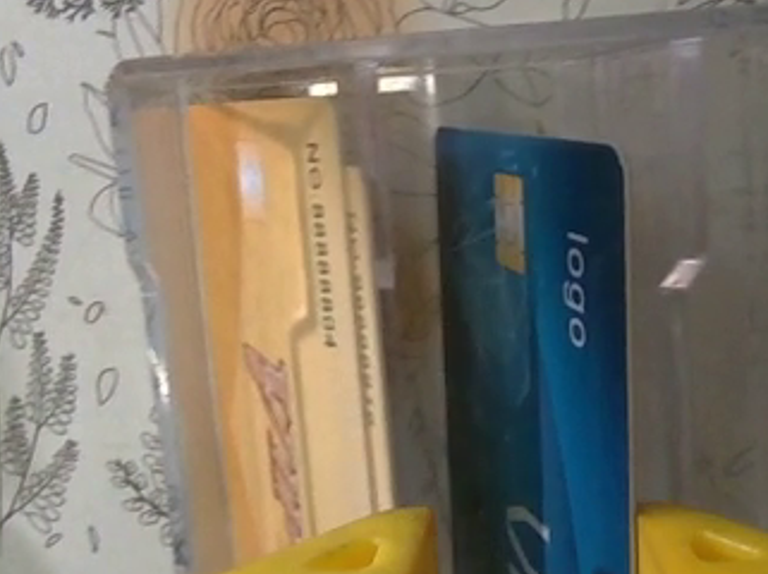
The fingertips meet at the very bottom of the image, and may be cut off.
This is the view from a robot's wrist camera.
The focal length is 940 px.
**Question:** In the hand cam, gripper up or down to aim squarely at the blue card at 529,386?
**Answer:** Up from the camera's view.

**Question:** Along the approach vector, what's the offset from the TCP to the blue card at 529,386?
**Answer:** It's 1 cm.

